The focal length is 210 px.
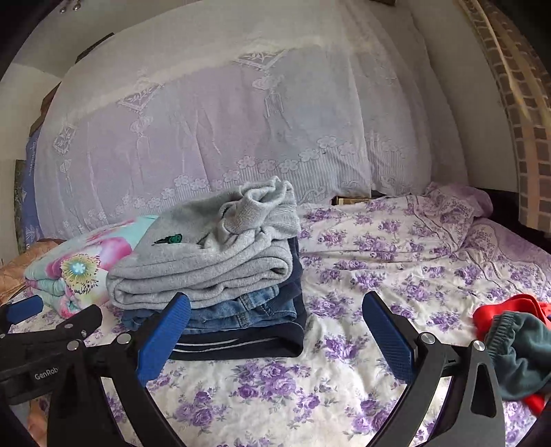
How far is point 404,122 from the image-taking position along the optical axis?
1.632 feet

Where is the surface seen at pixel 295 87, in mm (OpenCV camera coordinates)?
(54, -422, 503)

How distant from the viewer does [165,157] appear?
57.3cm

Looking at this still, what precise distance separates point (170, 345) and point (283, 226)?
0.565 ft

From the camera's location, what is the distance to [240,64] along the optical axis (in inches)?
20.09

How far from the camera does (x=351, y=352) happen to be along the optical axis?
0.682ft

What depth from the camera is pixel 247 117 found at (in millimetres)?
540

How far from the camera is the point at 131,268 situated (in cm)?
19.3

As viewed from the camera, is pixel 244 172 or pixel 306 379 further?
pixel 244 172

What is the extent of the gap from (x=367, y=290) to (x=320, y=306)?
0.086 meters

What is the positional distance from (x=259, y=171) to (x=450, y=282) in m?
0.531

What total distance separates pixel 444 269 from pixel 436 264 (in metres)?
0.024

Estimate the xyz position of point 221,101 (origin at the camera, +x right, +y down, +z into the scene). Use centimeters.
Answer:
(-16.9, -40.3, 53.7)

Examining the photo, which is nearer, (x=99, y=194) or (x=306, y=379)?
(x=306, y=379)

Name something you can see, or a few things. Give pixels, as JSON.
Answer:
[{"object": "elastic band", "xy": [501, 336]}]

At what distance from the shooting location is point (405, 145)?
50.9 centimetres

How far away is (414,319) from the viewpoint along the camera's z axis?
0.748ft

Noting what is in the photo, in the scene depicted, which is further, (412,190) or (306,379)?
(412,190)
